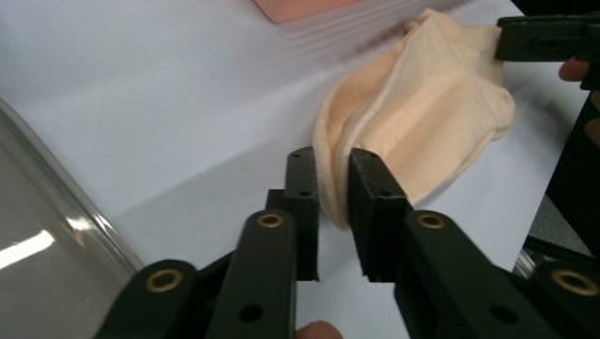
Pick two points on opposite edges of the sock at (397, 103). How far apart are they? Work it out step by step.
Physical size ~ 7.6 cm
Edges: (365, 63), (457, 176)
Size in pixels = sqrt((457 - 365)**2 + (176 - 63)**2) = 146 px
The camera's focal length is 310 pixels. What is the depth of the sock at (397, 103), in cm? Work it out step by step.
Distance = focal length * physical size / size in pixels = 310 * 7.6 / 146 = 16.1 cm
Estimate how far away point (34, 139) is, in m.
0.090
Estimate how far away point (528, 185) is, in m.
0.199
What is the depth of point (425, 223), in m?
0.070
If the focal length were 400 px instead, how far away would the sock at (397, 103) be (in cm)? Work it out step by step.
Distance = focal length * physical size / size in pixels = 400 * 7.6 / 146 = 20.8 cm
